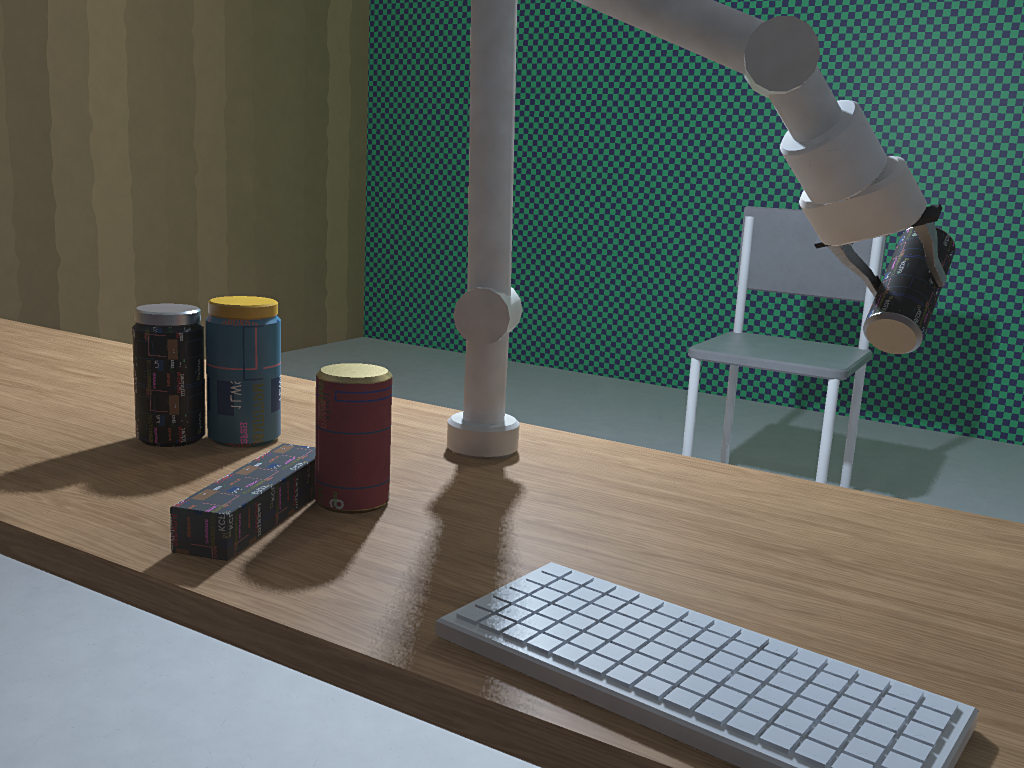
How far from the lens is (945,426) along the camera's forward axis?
3.79m

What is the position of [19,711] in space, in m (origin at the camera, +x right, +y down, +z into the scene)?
(-0.824, 0.548, 1.613)

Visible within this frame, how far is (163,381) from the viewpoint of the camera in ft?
3.21

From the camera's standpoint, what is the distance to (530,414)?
146.94 inches

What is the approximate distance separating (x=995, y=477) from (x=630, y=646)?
305.9cm

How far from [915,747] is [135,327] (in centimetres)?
80.1

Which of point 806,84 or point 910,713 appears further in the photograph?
point 806,84

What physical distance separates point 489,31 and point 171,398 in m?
0.49

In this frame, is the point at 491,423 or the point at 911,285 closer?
the point at 911,285

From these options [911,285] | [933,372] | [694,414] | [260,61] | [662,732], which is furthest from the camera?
[260,61]

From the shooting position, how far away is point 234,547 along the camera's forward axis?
29.05 inches

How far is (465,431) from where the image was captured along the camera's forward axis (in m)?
1.01

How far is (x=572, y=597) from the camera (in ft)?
2.17

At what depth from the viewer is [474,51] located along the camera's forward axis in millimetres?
950

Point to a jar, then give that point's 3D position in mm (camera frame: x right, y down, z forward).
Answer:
(243, 371), at (-276, -13, 990)

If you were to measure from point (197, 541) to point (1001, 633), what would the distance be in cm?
58.9

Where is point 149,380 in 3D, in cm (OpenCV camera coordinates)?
(-36.9, -0.4, 98.0)

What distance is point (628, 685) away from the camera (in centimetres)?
55.3
